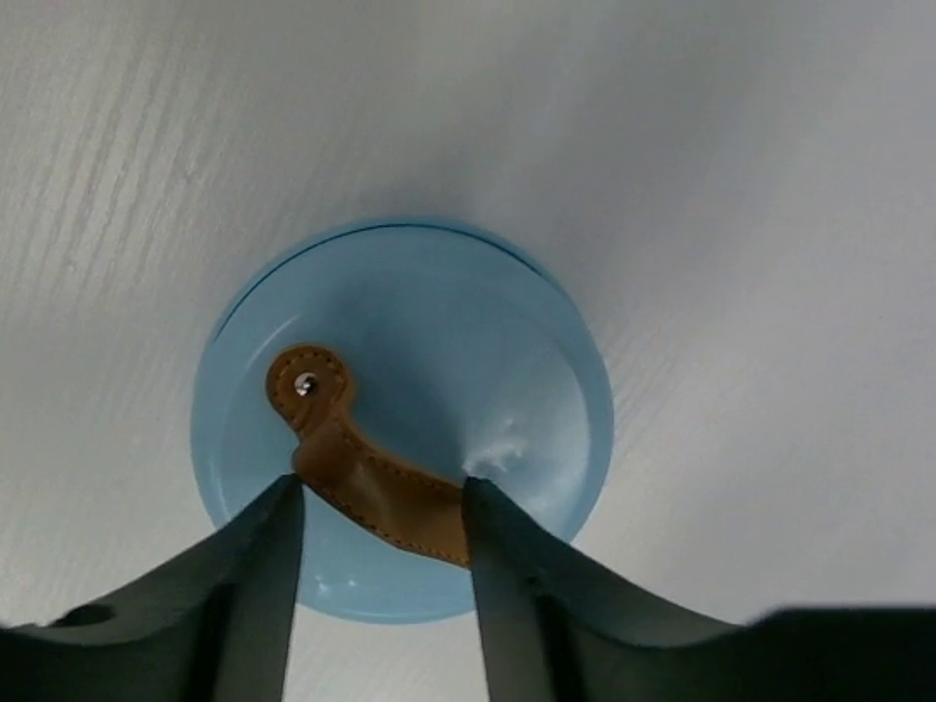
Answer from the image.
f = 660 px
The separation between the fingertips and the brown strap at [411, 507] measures 0.6 centimeters.
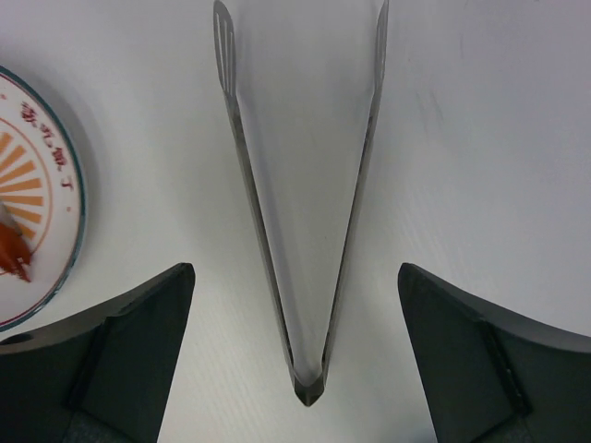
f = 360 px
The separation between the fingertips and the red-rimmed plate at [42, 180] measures 22.0 centimeters.
